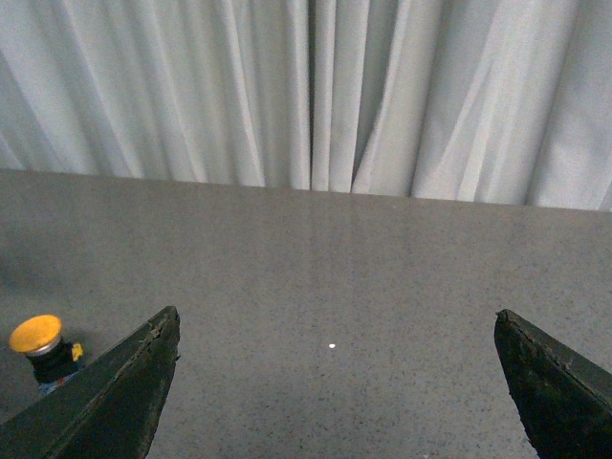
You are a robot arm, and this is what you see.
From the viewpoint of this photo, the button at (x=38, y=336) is 0.32 m away.
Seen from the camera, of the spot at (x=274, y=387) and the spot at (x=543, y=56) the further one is the spot at (x=543, y=56).
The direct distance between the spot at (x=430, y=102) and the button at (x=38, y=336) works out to 0.55 m.
